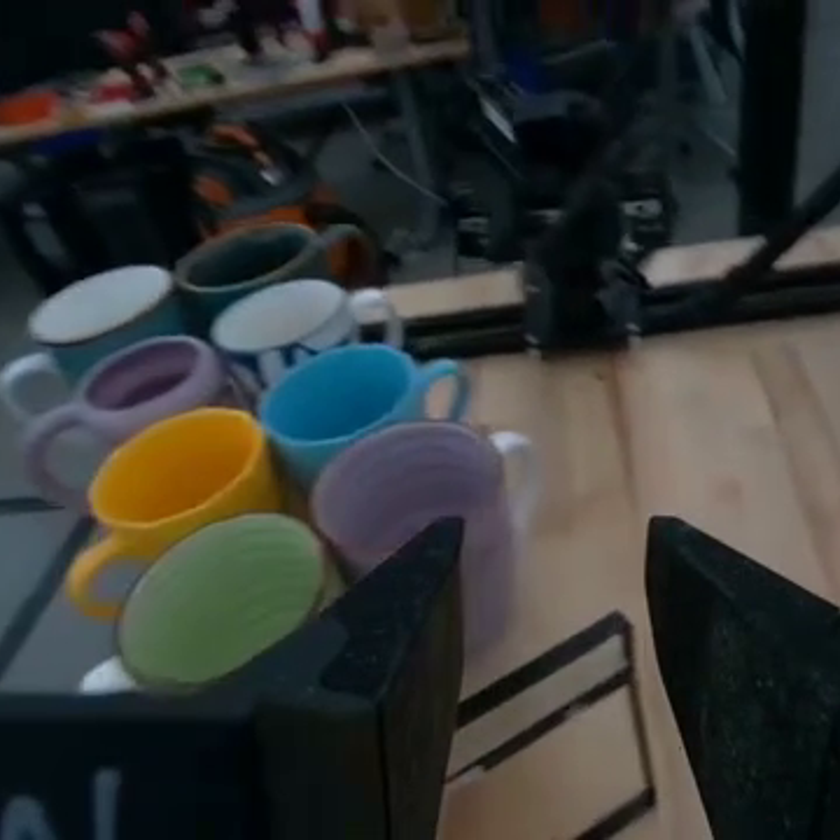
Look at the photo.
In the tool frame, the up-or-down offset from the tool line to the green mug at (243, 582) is 4 inches down.
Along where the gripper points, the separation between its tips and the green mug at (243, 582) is 7 inches.
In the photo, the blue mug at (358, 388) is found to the left of the gripper.
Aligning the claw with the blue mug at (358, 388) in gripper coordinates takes 4 inches to the left and 3 inches down.
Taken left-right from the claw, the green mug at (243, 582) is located 5 inches to the left.
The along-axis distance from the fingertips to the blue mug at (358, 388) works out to 13 inches.
